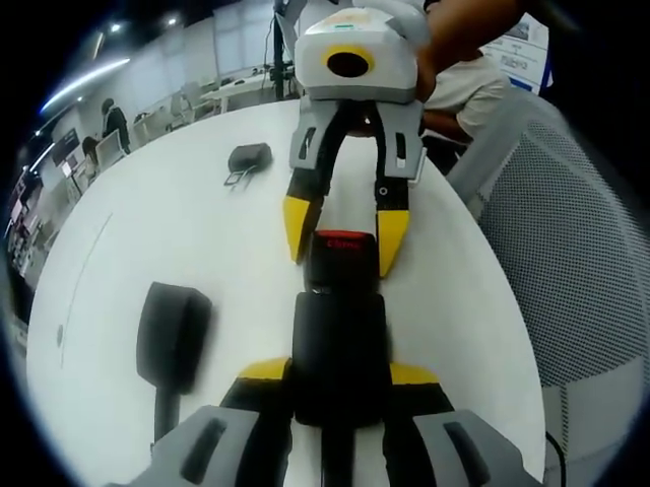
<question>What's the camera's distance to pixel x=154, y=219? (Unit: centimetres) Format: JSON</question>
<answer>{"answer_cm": 20.7}</answer>
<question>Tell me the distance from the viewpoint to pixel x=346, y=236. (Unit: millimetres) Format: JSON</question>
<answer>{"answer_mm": 147}</answer>
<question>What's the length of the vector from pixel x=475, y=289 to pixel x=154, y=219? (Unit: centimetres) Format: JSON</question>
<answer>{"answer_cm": 37.2}</answer>
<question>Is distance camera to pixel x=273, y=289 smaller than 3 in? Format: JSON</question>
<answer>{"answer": false}</answer>
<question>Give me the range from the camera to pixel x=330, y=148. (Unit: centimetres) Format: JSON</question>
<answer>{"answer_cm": 15.9}</answer>
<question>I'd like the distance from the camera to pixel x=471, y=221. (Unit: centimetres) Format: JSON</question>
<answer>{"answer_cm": 20.5}</answer>
